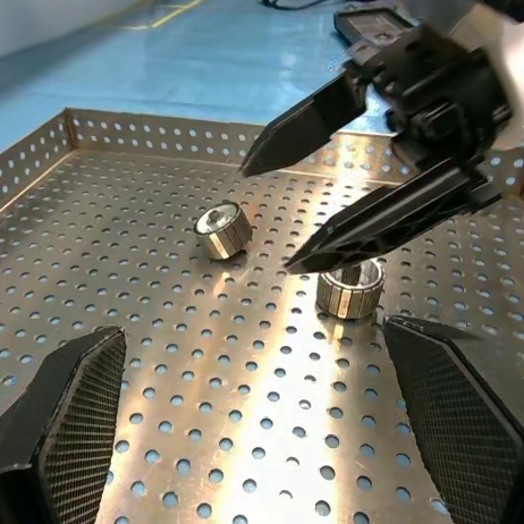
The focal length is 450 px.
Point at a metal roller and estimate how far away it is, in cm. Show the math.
Location: (224, 229)
Edge pixels: (201, 244), (245, 217)
Span in pixels = sqrt((245 - 201)**2 + (244 - 217)**2) = 52 px
Real span ~ 3.2 cm
Distance from the camera = focal length * real span / span in pixels = 450 * 3.2 / 52 = 27.7 cm
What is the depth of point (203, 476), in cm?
18.7
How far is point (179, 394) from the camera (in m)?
0.216
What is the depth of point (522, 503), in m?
0.061
